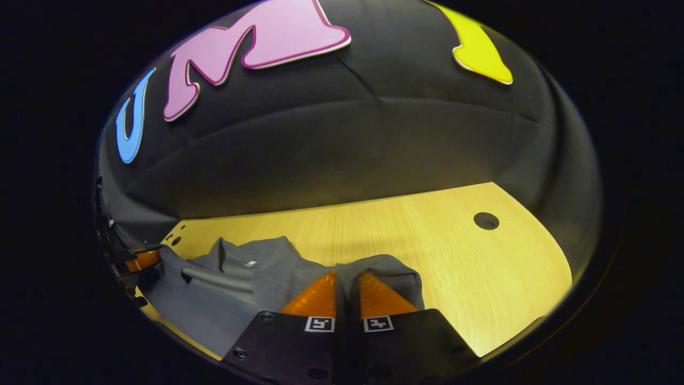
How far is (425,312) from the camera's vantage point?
0.061 m

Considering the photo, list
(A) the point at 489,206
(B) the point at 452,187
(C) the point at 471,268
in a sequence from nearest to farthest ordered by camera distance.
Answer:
1. (C) the point at 471,268
2. (A) the point at 489,206
3. (B) the point at 452,187

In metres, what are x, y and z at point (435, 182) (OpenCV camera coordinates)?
(0.198, -0.036, 0.330)

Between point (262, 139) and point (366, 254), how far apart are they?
265mm

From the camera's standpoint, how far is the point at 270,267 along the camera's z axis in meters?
0.226

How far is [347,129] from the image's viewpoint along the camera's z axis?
241mm

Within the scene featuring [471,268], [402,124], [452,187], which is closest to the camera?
[471,268]

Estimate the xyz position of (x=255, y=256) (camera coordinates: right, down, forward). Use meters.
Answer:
(-0.156, 0.121, 0.262)

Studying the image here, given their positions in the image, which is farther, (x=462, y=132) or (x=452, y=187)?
(x=452, y=187)

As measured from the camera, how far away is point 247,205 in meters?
0.376

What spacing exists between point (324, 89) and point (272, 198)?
27.1 centimetres

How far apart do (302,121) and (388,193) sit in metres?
0.236

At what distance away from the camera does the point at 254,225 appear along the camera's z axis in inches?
14.60

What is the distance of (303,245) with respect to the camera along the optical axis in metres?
0.289

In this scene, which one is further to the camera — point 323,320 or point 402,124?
point 402,124

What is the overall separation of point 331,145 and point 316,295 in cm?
23.7

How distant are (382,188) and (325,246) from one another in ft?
0.561

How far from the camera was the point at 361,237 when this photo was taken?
282 mm

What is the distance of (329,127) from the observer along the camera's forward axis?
9.35 inches

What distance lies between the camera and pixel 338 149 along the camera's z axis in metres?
0.268

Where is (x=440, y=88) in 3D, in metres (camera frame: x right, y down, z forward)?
(0.151, -0.190, 0.181)

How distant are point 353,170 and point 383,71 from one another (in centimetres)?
19.8
